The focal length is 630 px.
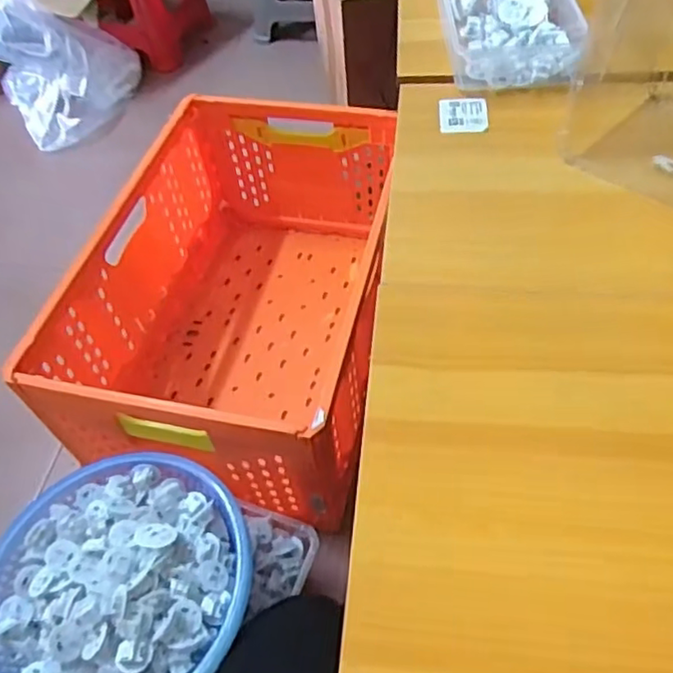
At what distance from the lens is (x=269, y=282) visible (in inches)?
46.85

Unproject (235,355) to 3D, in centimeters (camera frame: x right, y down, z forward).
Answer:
(-17.4, 3.3, 109.3)

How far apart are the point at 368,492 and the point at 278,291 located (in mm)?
801

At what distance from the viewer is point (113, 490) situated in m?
0.707

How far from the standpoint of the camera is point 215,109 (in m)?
1.085

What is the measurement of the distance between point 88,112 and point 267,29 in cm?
55.7

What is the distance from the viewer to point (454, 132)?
0.637 m

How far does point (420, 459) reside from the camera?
1.415ft

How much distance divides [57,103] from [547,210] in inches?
52.84

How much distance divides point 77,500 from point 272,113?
695 mm

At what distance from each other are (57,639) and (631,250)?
619 millimetres

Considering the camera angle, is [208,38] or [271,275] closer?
[271,275]

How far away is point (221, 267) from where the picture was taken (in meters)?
1.210

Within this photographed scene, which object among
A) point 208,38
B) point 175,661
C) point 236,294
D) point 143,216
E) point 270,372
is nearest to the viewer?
point 175,661

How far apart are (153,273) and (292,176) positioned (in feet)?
1.069

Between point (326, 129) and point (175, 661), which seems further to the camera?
point (326, 129)

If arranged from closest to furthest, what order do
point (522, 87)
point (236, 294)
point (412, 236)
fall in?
point (412, 236), point (522, 87), point (236, 294)

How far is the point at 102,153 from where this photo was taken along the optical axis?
178.4cm

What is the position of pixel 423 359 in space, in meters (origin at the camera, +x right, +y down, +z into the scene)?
(0.065, 0.017, 0.467)

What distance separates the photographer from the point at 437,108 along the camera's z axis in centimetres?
66.1

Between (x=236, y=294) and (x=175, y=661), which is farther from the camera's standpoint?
(x=236, y=294)

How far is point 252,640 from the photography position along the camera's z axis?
0.582 metres

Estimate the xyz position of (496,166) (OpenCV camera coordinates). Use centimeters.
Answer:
(15.5, -16.5, 60.1)
